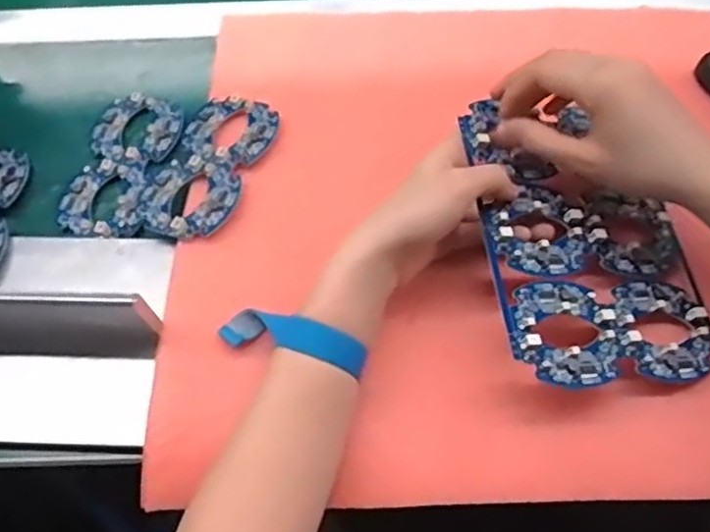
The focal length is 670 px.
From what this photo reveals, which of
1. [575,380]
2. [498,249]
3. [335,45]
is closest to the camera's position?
[575,380]

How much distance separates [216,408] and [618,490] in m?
0.235

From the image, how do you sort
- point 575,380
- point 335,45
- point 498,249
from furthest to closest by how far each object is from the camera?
point 335,45, point 498,249, point 575,380

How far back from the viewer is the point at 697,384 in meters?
0.378

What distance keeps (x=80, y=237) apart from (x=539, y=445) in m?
0.336

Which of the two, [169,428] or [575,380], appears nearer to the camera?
[575,380]

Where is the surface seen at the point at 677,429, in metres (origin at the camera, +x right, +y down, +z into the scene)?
(0.185, 0.094, 0.373)

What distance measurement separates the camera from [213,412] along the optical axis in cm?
40.1

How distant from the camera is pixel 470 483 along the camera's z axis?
377 millimetres

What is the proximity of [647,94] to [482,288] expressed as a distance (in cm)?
14.8

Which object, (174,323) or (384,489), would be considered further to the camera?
(174,323)

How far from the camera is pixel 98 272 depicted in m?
0.467

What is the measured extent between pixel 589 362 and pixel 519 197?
0.367ft

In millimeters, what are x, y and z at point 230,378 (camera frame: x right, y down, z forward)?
(-75, 68, 409)

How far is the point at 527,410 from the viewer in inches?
15.25

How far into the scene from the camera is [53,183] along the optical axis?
512 mm

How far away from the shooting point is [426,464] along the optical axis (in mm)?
383

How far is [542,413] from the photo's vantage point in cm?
38.5

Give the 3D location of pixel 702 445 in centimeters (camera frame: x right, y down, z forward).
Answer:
(19.8, 10.2, 36.9)

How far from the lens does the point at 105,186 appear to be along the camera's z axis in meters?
0.505

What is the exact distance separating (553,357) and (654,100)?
15.4 centimetres

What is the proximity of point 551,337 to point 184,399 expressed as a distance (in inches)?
8.88

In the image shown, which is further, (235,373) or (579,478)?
(235,373)
